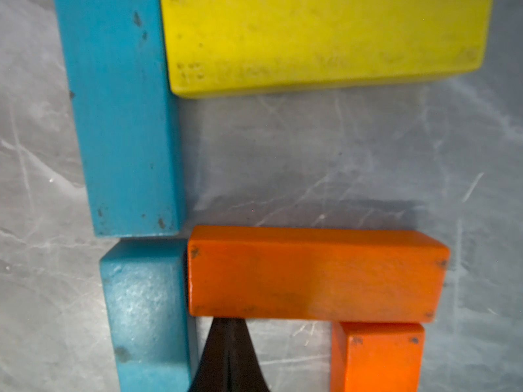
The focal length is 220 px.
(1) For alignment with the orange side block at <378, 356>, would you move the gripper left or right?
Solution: right
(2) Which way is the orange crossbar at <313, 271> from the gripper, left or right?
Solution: right
